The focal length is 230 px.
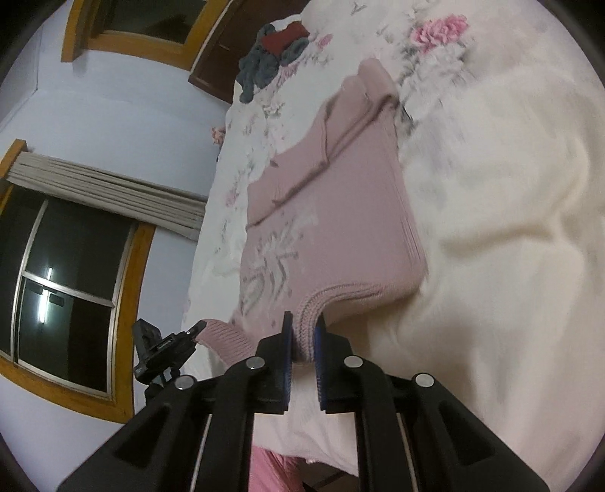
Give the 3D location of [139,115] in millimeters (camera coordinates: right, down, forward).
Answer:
(-1352, -1174, 1291)

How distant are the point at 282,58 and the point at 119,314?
1721mm

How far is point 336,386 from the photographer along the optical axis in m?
0.076

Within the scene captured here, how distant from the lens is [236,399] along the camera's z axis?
6.3 centimetres

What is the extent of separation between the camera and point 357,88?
0.312 metres

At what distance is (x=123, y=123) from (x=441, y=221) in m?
2.131

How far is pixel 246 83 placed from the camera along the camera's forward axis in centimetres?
104.8

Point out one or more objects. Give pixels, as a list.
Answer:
- window (64, 295)
- ribbed cuff (223, 338)
- tripod (163, 347)

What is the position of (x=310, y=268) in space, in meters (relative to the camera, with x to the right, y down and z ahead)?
(0.010, 0.015, 0.302)

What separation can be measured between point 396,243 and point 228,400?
0.185 metres

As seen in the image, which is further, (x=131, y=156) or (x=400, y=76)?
(x=131, y=156)

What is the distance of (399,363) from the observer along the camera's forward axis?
168 millimetres

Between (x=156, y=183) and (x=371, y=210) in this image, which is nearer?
(x=371, y=210)

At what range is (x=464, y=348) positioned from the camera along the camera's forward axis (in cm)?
12.5

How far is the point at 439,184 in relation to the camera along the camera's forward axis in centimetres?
16.7

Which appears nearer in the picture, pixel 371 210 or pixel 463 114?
pixel 463 114

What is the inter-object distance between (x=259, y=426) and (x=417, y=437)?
0.380 meters

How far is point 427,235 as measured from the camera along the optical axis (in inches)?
6.77
